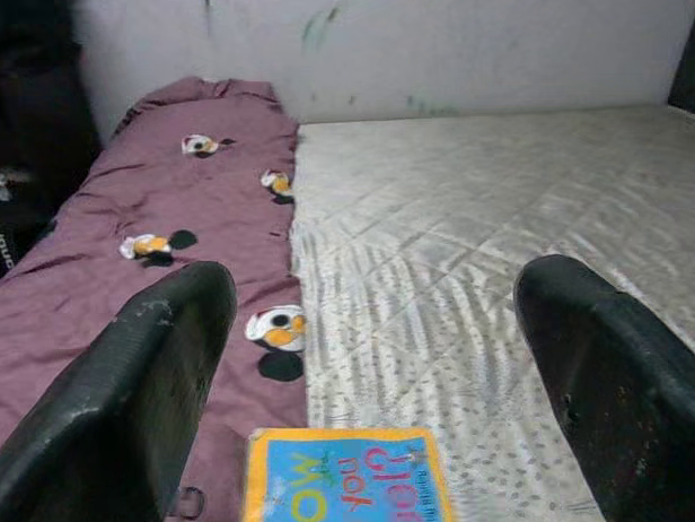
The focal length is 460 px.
(1) So is the spot at <478, 222> further from the camera than 200 centimetres, would you say? Answer yes or no.
Solution: no
(2) So is the spot at <34, 12> further from the camera than 60 centimetres, would you say? Answer yes or no.
Solution: yes
(3) So is the spot at <24, 203> further from the camera than 49 centimetres, would you say? Answer yes or no.
Solution: yes
(4) So is the spot at <441, 426> further from the camera than 80 centimetres, would you say? Answer yes or no.
Solution: no
(5) So is the spot at <565, 393> further from the camera than 20 centimetres, would you say? Answer yes or no.
Solution: no
(6) So is the spot at <225, 202> further from the camera than 50 centimetres, would you say? Answer yes or no.
Solution: yes
(7) In this image, is the spot at <393, 190> over 50 centimetres away from the camera? Answer yes or no.
Solution: yes
